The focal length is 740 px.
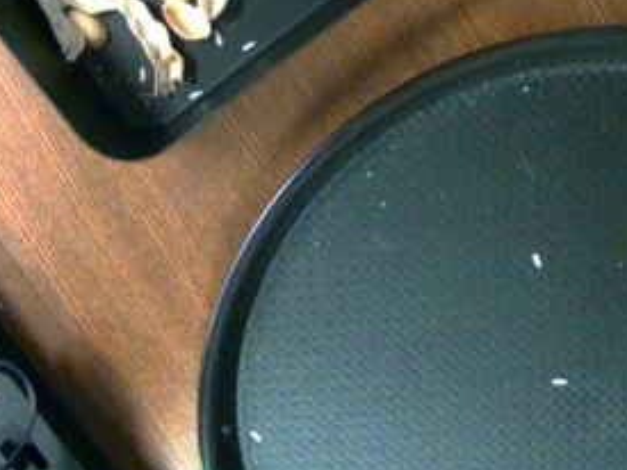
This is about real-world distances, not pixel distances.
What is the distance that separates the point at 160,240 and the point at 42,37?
0.11 m

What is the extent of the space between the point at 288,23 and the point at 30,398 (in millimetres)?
205

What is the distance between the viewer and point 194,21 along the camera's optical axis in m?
0.32

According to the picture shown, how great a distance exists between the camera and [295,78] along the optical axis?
330mm

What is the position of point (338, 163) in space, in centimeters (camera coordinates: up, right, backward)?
(3.3, 1.1, -33.3)

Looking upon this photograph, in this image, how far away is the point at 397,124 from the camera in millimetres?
328

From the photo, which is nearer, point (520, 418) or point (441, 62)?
point (441, 62)

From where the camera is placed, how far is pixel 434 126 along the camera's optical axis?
329mm

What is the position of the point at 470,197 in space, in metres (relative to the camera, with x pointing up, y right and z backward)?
(0.018, 0.072, -0.339)

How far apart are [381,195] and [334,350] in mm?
79

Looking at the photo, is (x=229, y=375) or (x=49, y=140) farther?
(x=229, y=375)

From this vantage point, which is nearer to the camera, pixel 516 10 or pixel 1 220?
pixel 516 10

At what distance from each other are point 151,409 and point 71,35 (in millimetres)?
184

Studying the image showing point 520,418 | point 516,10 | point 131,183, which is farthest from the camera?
point 520,418

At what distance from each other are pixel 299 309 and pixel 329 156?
7.6 centimetres

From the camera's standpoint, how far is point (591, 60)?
0.32 m

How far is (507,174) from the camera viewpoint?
0.34m

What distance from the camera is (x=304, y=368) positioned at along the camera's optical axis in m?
0.36

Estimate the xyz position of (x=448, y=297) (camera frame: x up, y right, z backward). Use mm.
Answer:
(-29, 63, -352)

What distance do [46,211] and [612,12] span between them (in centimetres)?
27.4

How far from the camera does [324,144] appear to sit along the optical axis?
1.073ft

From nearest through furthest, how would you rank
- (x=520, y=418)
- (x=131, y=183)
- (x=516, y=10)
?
(x=516, y=10) < (x=131, y=183) < (x=520, y=418)

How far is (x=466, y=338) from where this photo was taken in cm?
35.7
